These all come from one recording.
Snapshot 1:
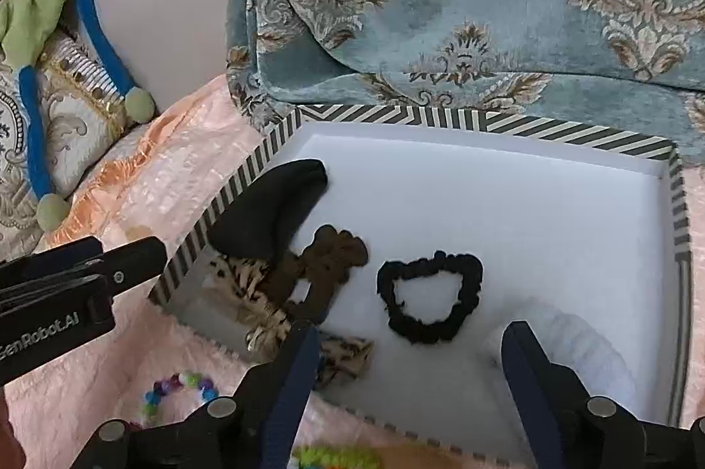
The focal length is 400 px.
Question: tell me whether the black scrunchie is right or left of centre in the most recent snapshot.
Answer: right

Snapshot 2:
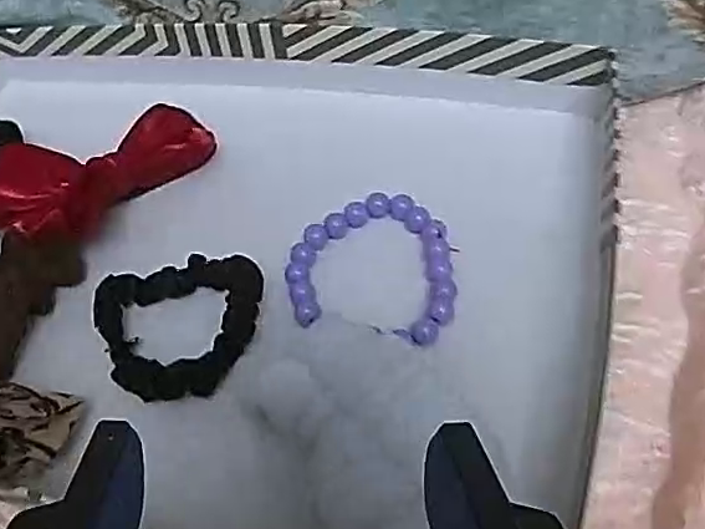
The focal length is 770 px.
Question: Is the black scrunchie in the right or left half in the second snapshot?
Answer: left

